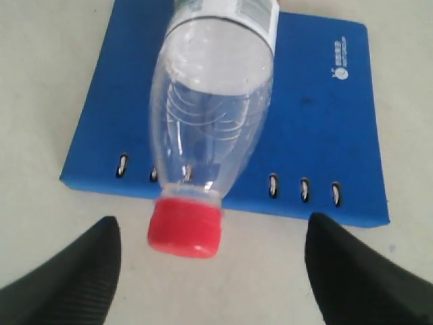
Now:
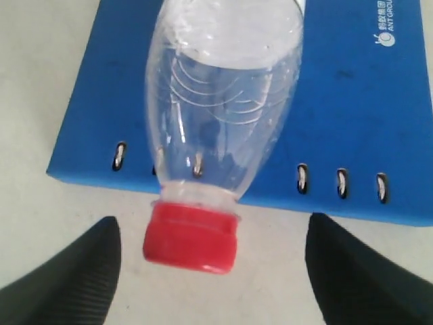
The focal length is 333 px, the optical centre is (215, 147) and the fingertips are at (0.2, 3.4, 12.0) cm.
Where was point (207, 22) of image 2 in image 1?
[198, 57]
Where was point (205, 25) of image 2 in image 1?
[197, 59]
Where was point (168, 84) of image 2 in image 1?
[165, 106]
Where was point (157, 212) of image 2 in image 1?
[159, 206]
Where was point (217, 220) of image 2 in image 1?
[206, 212]
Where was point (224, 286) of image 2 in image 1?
[207, 278]
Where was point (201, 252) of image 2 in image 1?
[194, 236]
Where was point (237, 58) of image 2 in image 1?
[222, 86]
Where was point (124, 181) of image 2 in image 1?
[125, 188]
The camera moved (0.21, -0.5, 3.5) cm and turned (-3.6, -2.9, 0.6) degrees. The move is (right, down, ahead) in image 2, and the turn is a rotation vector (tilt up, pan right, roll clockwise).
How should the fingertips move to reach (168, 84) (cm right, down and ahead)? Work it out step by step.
Match in image 1: (165, 106)
Lens distortion: small
Without the rotation = (165, 106) rotated by (3.6, 2.9, -0.6) degrees = (181, 85)
Disparity in x = 181 - 168 = 13 px
Pixels from centre = 181 - 215 = -34 px
Depth = (focal length * move right - pixels from centre * move ahead) / disparity = (333 * 0.21 - (-34) * 3.5) / 13 = (69.93 - (-119)) / 13 = 188.93 / 13 = 14.5 cm
Right of the camera = (x - centre x) * depth / focal length = (168 - 215) * 14.5 / 333 = -2.0 cm
Down from the camera = (y - centre y) * depth / focal length = (84 - 147) * 14.5 / 333 = -2.7 cm
Offset = (right, down, depth) - fingertips = (-2.0, -2.7, 14.5) - (0.2, 3.4, 12.0) = (-2.2, -6.1, 2.5) cm
Between the fingers? no
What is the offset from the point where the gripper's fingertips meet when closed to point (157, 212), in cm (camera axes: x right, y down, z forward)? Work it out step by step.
Match in image 1: (159, 206)
Lens distortion: small
Without the rotation = (159, 206) rotated by (3.6, 2.9, -0.6) degrees = (177, 185)
Disparity in y = 185 - 212 = -27 px
Pixels from centre = 185 - 147 = 38 px
Depth = (focal length * move down - pixels from centre * move ahead) / disparity = (333 * (-0.5) - 38 * 3.5) / (-27) = (-166.5 - 133) / (-27) = -299.5 / (-27) = 11.1 cm
Right of the camera = (x - centre x) * depth / focal length = (157 - 215) * 11.1 / 333 = -1.9 cm
Down from the camera = (y - centre y) * depth / focal length = (212 - 147) * 11.1 / 333 = 2.2 cm
Offset = (right, down, depth) - fingertips = (-1.9, 2.2, 11.1) - (0.2, 3.4, 12.0) = (-2.1, -1.2, -0.9) cm
Between the fingers? maybe
